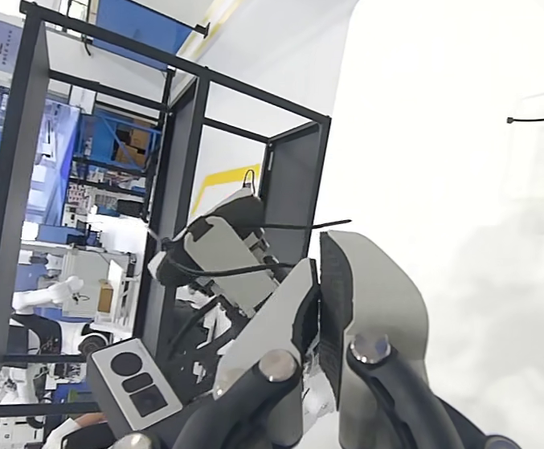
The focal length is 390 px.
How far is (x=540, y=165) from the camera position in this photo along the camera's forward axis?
32.6cm

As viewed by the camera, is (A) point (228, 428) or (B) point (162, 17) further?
(B) point (162, 17)

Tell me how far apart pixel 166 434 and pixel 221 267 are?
0.322 feet

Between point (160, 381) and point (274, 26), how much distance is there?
2.696 metres

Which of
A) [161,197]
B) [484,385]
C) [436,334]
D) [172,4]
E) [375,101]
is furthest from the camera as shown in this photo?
[172,4]

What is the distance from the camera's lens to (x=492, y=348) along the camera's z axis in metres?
0.336

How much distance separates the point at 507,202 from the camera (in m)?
0.349

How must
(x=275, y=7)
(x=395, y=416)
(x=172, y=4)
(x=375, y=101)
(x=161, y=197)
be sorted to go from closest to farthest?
(x=395, y=416), (x=375, y=101), (x=161, y=197), (x=275, y=7), (x=172, y=4)

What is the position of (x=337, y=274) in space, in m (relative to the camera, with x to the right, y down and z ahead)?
(0.017, 0.015, 0.107)

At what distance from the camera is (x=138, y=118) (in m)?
4.034

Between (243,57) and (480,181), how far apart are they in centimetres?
286.1

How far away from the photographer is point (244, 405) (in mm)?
76

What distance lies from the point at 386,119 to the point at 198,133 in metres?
0.536

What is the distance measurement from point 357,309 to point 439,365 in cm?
35.6

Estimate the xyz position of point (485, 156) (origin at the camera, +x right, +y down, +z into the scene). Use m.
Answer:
(0.219, -0.069, 0.380)

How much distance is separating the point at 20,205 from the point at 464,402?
0.920 meters

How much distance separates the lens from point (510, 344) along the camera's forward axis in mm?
322

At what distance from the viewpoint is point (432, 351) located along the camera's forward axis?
15.60 inches

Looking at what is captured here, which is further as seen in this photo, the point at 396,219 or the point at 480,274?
the point at 396,219

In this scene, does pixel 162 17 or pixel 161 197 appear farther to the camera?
pixel 162 17

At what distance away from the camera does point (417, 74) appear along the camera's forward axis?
49.4 cm

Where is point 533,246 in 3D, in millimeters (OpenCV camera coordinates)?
(232, 22, 319)

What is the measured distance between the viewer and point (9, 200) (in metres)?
0.774
